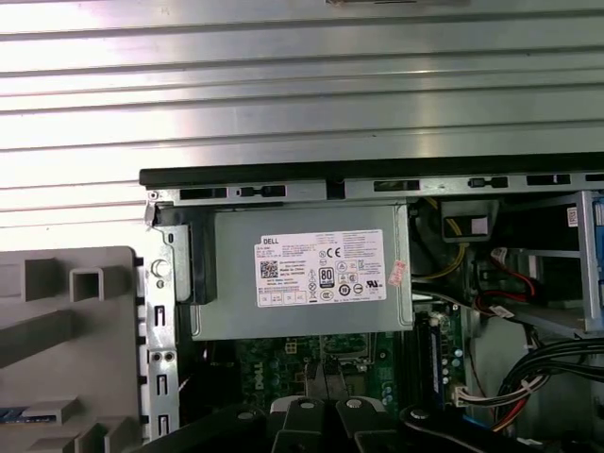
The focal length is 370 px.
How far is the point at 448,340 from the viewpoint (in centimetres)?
36.2

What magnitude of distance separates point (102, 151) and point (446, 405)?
1.380 ft

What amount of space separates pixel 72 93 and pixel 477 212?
15.78 inches

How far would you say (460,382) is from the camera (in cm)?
35.7

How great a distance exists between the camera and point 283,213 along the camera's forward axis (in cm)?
22.4

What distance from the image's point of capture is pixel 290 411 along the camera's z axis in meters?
0.104

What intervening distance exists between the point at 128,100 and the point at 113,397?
0.302 metres

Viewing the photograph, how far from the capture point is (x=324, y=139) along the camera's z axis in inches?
15.25

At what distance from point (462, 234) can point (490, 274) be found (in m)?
0.169

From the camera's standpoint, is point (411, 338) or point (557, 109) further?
point (557, 109)

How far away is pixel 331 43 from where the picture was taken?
0.391m

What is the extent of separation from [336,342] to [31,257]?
31.5 cm

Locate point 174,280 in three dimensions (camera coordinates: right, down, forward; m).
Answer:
(-0.072, 0.028, 0.209)

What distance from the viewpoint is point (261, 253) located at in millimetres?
223

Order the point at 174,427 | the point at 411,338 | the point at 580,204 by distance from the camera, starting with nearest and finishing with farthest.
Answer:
the point at 174,427
the point at 580,204
the point at 411,338

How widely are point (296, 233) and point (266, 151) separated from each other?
0.606ft

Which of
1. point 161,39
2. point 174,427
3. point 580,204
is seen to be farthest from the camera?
point 161,39

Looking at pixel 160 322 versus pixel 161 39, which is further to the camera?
pixel 161 39

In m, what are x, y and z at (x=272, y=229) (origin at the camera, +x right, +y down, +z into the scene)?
(-0.018, -0.001, 0.224)

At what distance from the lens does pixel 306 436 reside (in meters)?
0.088

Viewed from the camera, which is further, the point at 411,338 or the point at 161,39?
the point at 161,39

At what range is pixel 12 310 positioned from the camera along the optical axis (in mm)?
366

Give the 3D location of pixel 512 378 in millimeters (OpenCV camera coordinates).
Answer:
(181, 127, 317)
